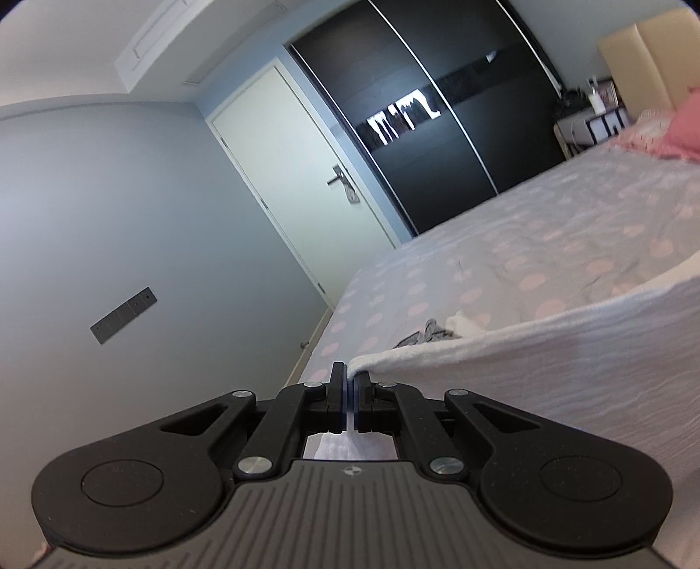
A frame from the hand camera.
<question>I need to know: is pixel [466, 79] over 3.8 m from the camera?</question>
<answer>no</answer>
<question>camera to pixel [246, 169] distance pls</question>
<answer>2.59 m</answer>
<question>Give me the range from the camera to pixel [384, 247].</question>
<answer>2.64 m</answer>
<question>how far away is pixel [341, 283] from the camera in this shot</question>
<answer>2.87 m</answer>
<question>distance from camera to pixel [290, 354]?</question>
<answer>2.26 m</answer>
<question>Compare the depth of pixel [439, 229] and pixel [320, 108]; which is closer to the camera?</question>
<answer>pixel [439, 229]</answer>
